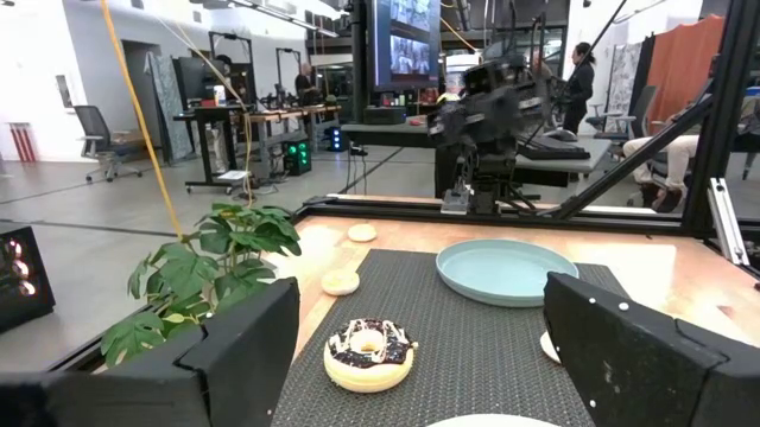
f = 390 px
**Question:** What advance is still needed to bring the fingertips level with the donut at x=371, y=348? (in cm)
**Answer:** about 20 cm

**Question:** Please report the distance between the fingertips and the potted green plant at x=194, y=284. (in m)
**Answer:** about 0.30 m

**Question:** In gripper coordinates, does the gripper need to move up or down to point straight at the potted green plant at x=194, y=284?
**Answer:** down

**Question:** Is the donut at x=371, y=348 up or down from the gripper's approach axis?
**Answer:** down

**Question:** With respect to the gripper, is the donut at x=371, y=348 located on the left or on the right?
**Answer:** left

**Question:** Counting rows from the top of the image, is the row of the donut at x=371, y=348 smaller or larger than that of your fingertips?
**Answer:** larger

